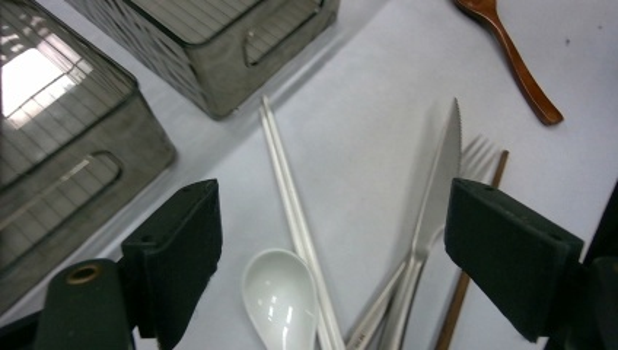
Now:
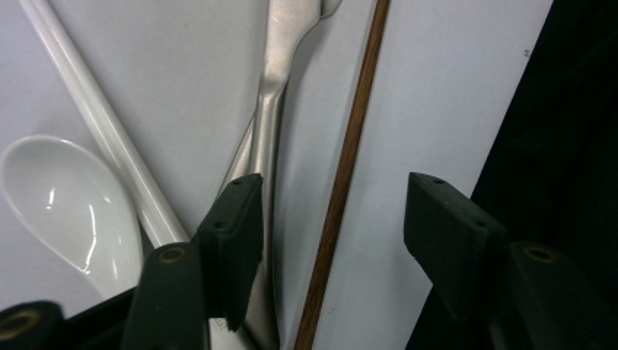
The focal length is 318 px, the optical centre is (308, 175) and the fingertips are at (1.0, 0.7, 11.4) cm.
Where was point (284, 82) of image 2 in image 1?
[426, 255]
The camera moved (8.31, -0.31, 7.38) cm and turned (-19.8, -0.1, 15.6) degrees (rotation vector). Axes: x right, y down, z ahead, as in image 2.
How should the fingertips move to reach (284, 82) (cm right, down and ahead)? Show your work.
In image 1: (426, 255)
Lens distortion: small
Corrected for the turn = (426, 255) rotated by (19.8, 0.1, -15.6) degrees = (428, 110)
Shift in x = 428 - 284 = 144 px
Pixels from centre = 428 - 308 = 120 px
Depth = (focal length · move right - pixels from centre · move ahead) / shift = (318 · 8.31 - 120 · 7.38) / 144 = (2642.58 - 885.6) / 144 = 1756.98 / 144 = 12.2 cm
Right of the camera = (x - centre x) · depth / focal length = (284 - 308) · 12.2 / 318 = -0.9 cm
Down from the camera = (y - centre y) · depth / focal length = (82 - 175) · 12.2 / 318 = -3.6 cm
From the fingertips = (right, down, depth) - fingertips = (-0.9, -3.6, 12.2) - (1.0, 0.7, 11.4) = (-1.9, -4.3, 0.8) cm
Between the fingers? no
